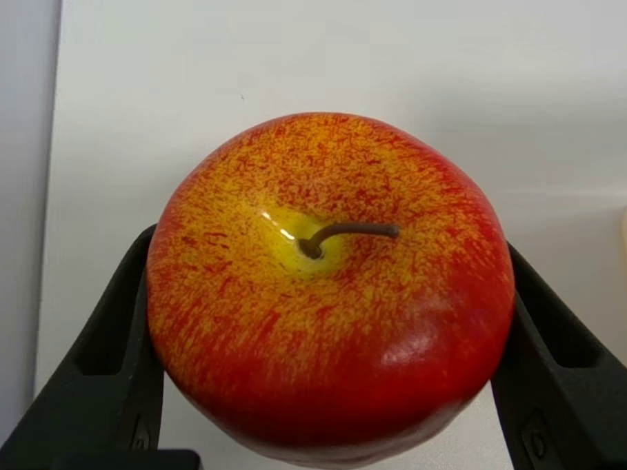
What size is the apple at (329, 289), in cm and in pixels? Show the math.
True size ≈ 6.6 cm
Opposite edges: (190, 174), (466, 404)
Apparent size = sqrt((466 - 190)^2 + (404 - 174)^2) = 359 px
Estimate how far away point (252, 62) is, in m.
0.19
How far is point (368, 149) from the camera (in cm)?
8.7
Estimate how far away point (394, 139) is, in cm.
8.9
